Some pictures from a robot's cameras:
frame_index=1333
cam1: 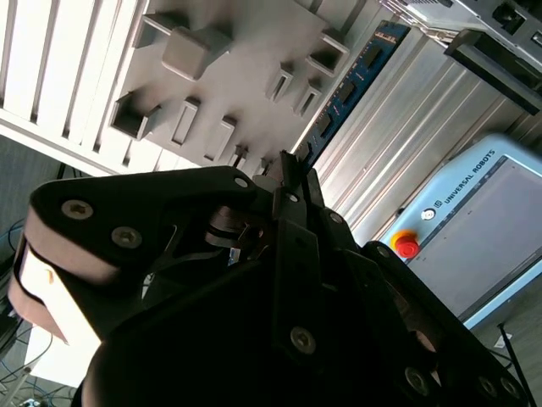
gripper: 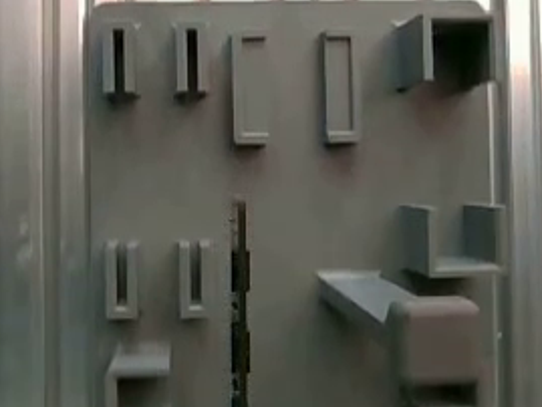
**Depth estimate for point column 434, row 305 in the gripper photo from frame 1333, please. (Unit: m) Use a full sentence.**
In camera coordinates, point column 434, row 305 in the gripper photo from frame 1333 has a depth of 0.287 m.

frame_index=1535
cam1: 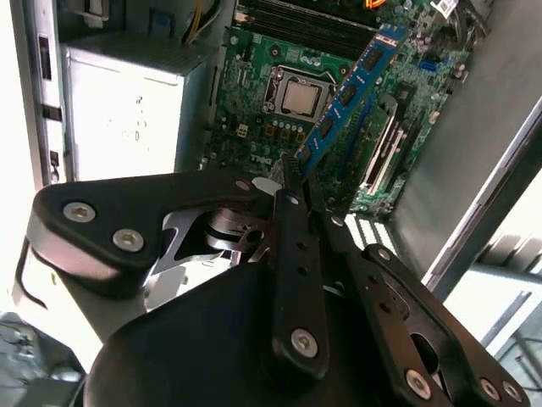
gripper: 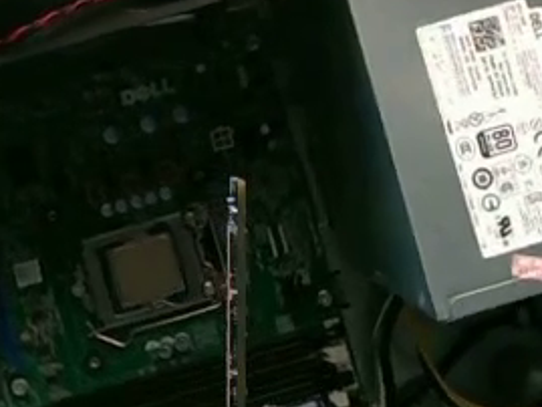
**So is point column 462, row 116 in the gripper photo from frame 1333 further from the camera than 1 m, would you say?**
no

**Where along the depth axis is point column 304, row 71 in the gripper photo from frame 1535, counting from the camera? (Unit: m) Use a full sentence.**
The estimated depth of point column 304, row 71 in the gripper photo from frame 1535 from the camera is 0.371 m.

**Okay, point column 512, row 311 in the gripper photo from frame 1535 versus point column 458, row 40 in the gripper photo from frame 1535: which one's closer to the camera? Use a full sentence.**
Comparing how far point column 512, row 311 in the gripper photo from frame 1535 and point column 458, row 40 in the gripper photo from frame 1535 are from the camera, the nearer is point column 458, row 40 in the gripper photo from frame 1535.

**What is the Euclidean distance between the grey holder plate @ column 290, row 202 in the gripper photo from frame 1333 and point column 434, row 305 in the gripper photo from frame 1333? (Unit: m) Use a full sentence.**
The segment joining the grey holder plate @ column 290, row 202 in the gripper photo from frame 1333 and point column 434, row 305 in the gripper photo from frame 1333 has a length of 0.142 m.

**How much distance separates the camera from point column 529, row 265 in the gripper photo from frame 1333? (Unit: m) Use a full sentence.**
Measured from the camera, point column 529, row 265 in the gripper photo from frame 1333 is 0.440 m away.

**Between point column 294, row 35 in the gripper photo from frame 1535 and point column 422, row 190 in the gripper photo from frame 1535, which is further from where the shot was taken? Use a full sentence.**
Out of point column 422, row 190 in the gripper photo from frame 1535 and point column 294, row 35 in the gripper photo from frame 1535, the one further from the camera is point column 294, row 35 in the gripper photo from frame 1535.

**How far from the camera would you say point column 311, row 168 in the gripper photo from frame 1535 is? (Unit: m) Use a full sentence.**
The depth of point column 311, row 168 in the gripper photo from frame 1535 is 0.405 m.

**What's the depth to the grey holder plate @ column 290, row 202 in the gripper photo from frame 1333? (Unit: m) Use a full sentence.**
The distance between the lens and the grey holder plate @ column 290, row 202 in the gripper photo from frame 1333 is 0.417 m.

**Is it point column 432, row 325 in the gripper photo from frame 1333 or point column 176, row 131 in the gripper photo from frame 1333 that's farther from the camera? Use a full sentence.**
Given point column 432, row 325 in the gripper photo from frame 1333 and point column 176, row 131 in the gripper photo from frame 1333, the farther one from the lens is point column 176, row 131 in the gripper photo from frame 1333.

